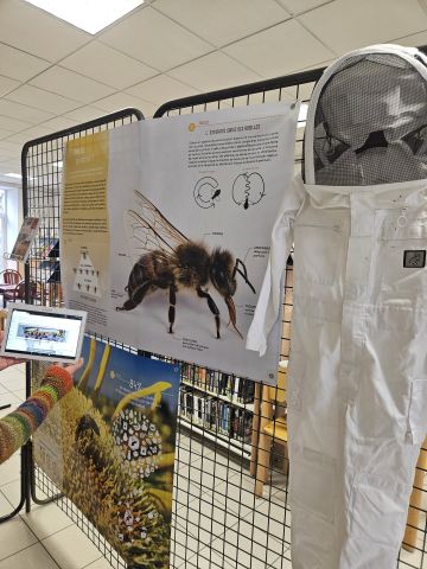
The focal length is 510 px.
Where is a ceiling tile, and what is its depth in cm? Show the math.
Pixel: (154, 39)
Opposite edges: (101, 33), (210, 50)
Apparent span = sqrt((210 - 101)**2 + (50 - 33)**2) = 110 px
Actual span ~ 58.8 cm
Depth = focal length * actual span / apparent span = 510 * 58.8 / 110 = 272.6 cm
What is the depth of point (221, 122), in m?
1.28
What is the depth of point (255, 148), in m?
1.23
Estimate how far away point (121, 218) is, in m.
1.54
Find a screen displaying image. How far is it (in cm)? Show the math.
Pixel: (43, 334)
Opposite edges: (8, 332), (78, 336)
Apparent span = sqrt((78 - 8)**2 + (336 - 332)**2) = 70 px
Actual span ~ 22.0 cm
Depth = focal length * actual span / apparent span = 510 * 22.0 / 70 = 160.3 cm
